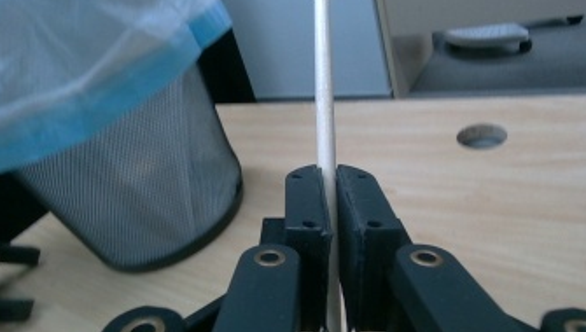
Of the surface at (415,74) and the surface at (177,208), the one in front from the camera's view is the surface at (177,208).
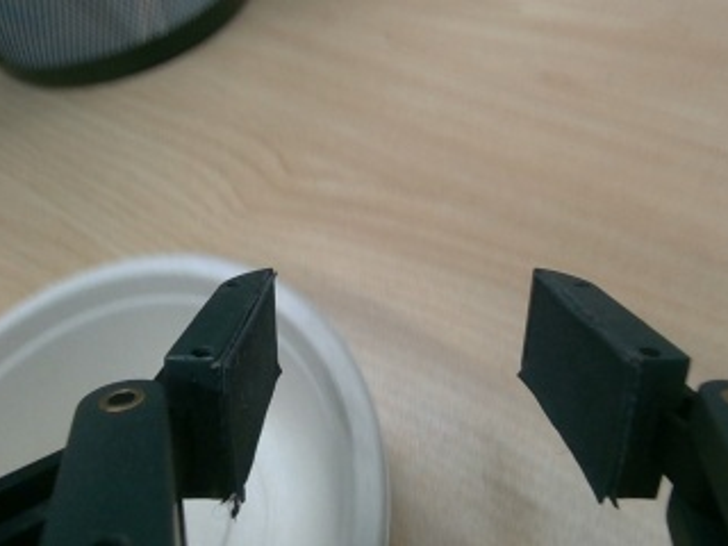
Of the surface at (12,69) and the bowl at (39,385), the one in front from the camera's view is the bowl at (39,385).
